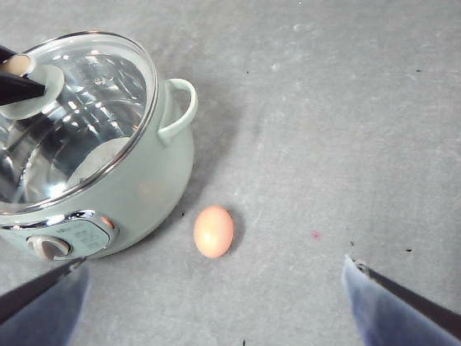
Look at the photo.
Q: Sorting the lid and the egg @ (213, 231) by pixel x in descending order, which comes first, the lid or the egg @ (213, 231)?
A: the egg
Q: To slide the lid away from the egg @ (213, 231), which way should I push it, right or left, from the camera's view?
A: left
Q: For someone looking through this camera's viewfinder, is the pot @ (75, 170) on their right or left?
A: left
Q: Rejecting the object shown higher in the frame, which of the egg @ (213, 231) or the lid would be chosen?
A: the egg
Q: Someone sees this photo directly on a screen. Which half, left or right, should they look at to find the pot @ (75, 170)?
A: left
